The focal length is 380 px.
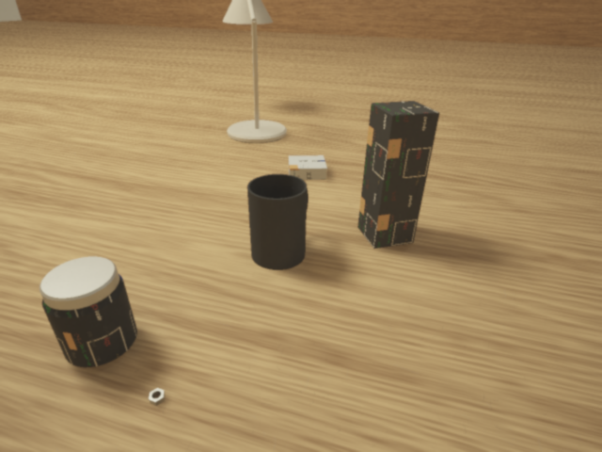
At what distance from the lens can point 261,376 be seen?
1.297 feet

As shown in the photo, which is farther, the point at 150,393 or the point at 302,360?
the point at 302,360

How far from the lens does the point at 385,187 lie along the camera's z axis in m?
0.542

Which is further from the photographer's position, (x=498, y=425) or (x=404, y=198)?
(x=404, y=198)

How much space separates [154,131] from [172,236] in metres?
0.572

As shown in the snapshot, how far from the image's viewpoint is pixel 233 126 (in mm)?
1061

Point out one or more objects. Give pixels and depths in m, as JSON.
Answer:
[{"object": "mug", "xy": [277, 220], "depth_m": 0.504}, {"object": "jar", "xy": [88, 311], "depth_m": 0.363}, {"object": "box", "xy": [308, 167], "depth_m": 0.801}]

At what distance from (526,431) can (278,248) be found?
1.093 ft

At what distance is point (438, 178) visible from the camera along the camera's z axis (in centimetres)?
83.0

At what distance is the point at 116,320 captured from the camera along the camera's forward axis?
0.388m

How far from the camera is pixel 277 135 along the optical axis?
1011 mm

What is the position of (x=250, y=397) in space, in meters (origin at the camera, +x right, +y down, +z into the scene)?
(-0.049, 0.167, 0.374)

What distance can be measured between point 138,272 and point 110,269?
154 millimetres

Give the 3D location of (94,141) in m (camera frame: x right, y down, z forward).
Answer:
(-0.531, -0.217, 0.990)

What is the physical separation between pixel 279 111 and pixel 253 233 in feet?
2.735

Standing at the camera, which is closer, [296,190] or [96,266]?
[96,266]

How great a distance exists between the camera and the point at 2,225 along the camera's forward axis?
0.636 metres

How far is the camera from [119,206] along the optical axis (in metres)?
0.698
